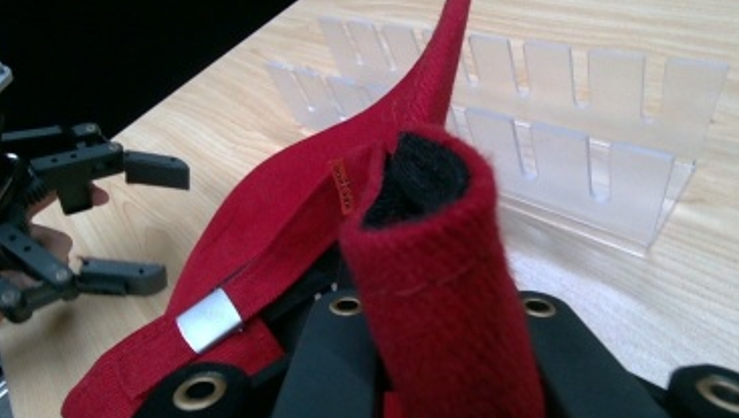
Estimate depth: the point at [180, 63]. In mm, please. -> approx. 862 millimetres
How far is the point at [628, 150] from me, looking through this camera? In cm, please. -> approx. 18.6 centimetres
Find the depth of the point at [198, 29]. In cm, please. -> approx. 85.0 centimetres
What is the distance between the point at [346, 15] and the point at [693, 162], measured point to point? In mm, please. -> approx. 396 millimetres
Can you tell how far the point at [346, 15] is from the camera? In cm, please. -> approx. 51.5 centimetres
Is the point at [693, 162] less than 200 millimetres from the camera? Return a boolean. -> false
